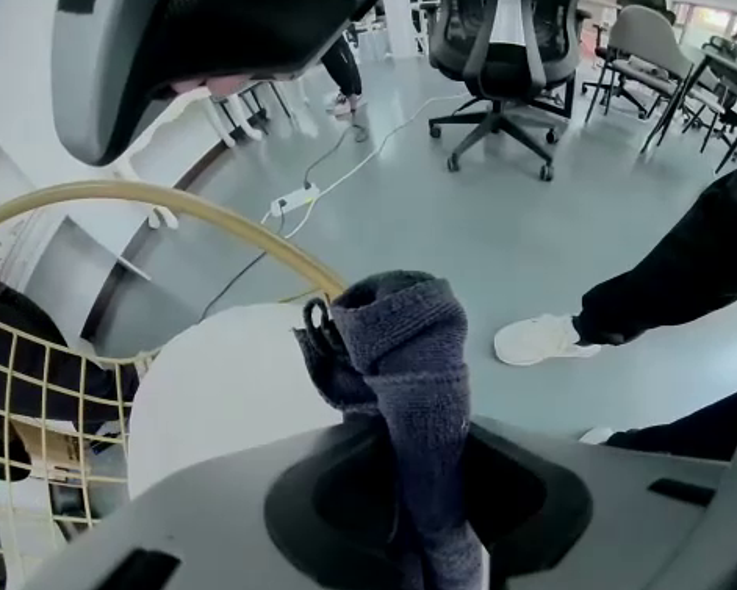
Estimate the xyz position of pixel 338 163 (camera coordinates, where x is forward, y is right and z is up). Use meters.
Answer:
(1.143, -0.172, 0.671)

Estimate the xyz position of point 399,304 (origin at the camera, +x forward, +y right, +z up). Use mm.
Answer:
(77, 10, -3)

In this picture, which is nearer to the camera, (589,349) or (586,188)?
(589,349)

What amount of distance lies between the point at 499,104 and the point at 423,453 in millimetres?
1264

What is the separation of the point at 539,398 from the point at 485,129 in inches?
40.87

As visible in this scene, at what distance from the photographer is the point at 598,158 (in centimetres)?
71.6

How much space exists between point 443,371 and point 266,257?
3.183 ft

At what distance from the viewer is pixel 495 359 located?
0.515 metres

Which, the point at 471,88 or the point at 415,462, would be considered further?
the point at 471,88

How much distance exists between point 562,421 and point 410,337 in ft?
1.976

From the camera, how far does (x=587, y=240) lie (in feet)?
1.858

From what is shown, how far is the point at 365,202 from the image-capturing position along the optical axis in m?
0.923

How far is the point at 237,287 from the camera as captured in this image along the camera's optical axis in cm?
89.6

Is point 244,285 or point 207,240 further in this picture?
point 207,240

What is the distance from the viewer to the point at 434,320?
3.00 inches

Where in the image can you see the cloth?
(404, 365)

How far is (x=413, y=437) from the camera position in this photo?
0.073m

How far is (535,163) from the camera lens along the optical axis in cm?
79.3
